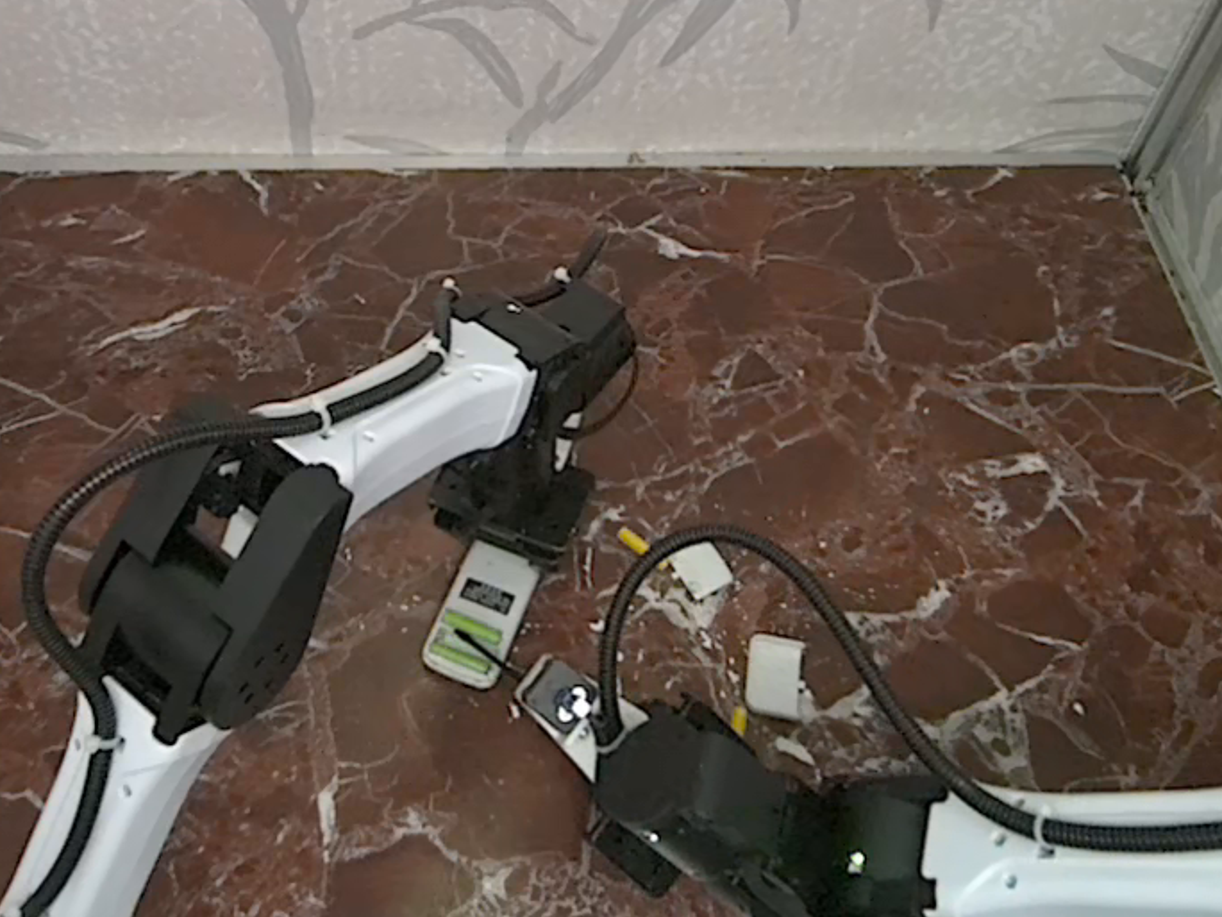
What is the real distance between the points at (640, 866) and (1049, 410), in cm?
55.0
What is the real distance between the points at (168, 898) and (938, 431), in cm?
67.5
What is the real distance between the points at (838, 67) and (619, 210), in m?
0.243
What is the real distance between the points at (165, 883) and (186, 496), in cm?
38.7
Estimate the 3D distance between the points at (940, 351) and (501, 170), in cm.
42.8
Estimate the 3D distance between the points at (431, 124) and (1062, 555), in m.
0.659
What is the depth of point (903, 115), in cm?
126.5
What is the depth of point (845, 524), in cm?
100.9
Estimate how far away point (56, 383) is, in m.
1.093
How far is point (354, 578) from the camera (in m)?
0.981
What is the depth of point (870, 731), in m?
0.905
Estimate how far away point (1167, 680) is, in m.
0.930
